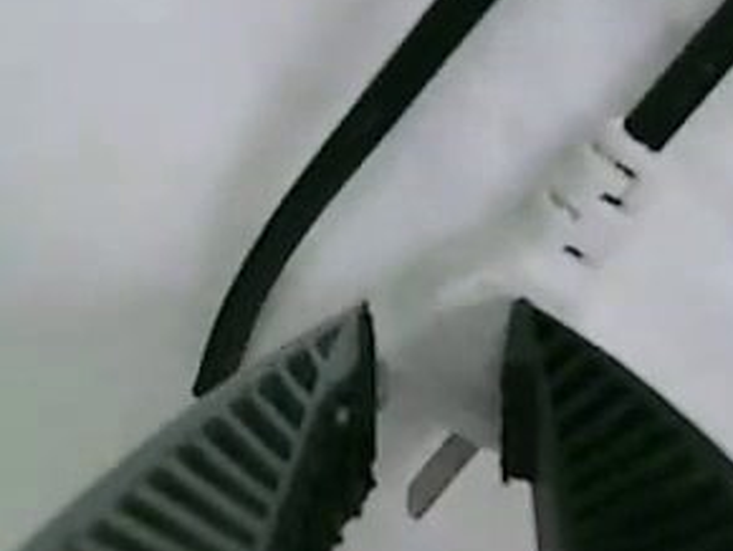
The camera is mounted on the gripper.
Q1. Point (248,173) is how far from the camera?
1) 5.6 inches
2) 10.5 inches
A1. 1)

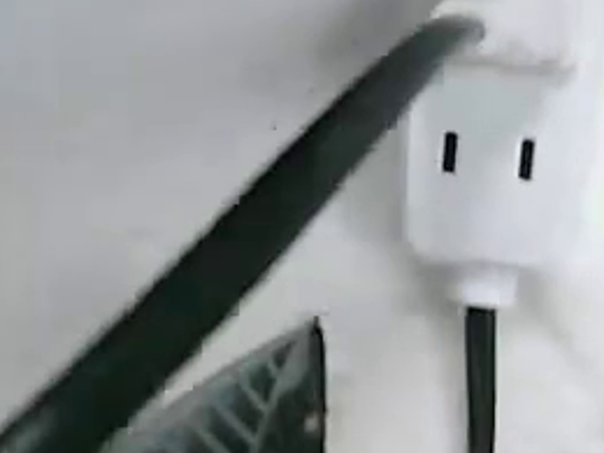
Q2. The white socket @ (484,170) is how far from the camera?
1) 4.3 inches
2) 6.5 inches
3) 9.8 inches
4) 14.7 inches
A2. 2)

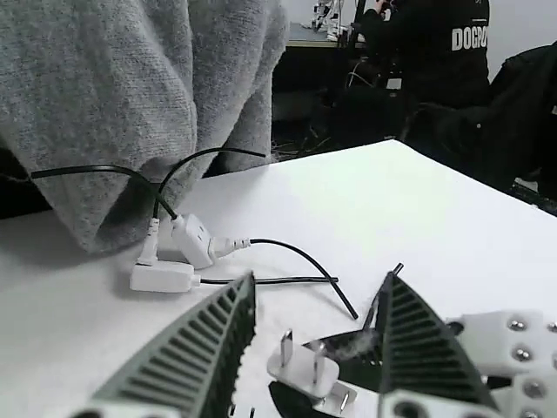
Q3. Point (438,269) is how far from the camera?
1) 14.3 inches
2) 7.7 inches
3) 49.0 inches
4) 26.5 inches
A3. 1)

